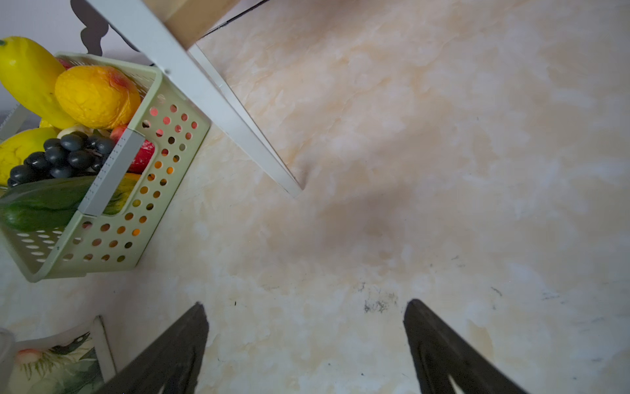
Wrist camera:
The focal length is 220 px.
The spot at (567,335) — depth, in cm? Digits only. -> 13.4
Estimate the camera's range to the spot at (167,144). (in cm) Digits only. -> 24.7
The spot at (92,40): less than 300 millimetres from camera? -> no
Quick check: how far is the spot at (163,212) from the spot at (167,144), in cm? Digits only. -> 7.8
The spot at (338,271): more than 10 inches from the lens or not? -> no
